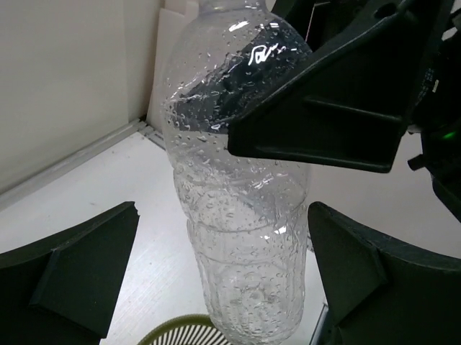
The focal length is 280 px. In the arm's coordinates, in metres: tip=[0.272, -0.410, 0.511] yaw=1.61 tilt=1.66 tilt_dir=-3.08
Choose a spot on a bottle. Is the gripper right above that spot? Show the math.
Bottle: at (226, 57)
Going straight down, the gripper lands at: (221, 207)
Error right in the picture ≈ -0.014 m
Error up in the picture ≈ 0.018 m
Picture right, in the arm's axes = (cos(yaw), sin(yaw)) = (cos(1.61), sin(1.61)) = (-0.039, 0.999)
Picture up, in the arm's axes = (-sin(yaw), cos(yaw)) = (-0.999, -0.039)
Move = error right × picture right + error up × picture up = -0.014 × (-0.039, 0.999) + 0.018 × (-0.999, -0.039) = (-0.017, -0.015) m
Goal = tip + move = (0.272, -0.410) + (-0.017, -0.015) = (0.255, -0.425) m
Length of the move = √((-0.017)² + (-0.015)²) = 0.023 m
Lined up (within 0.02 m)? 0.023 ≥ 0.02, so no
